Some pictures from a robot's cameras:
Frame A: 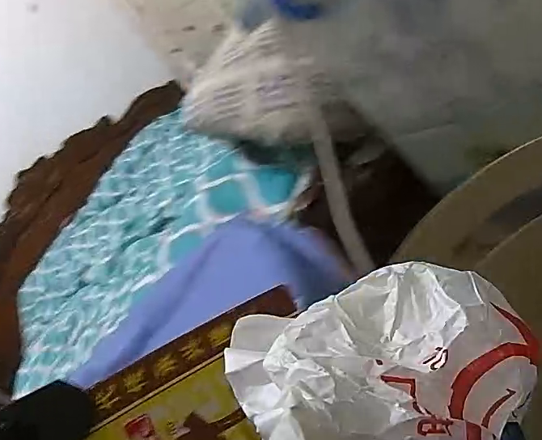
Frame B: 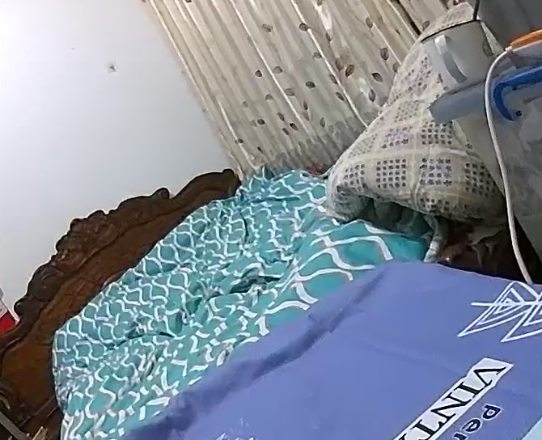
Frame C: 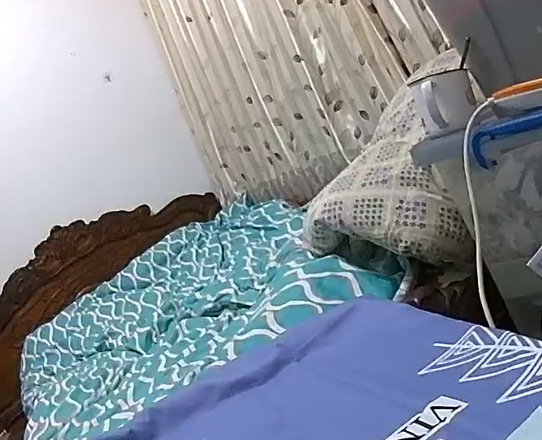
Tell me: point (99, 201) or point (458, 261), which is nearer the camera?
Going with point (458, 261).
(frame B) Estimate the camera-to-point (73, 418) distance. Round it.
1.21 metres from the camera.
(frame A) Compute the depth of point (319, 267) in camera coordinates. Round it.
I'd say 0.44 metres.
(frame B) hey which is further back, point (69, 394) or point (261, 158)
Farther: point (261, 158)
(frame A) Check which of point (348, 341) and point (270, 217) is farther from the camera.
Looks like point (270, 217).
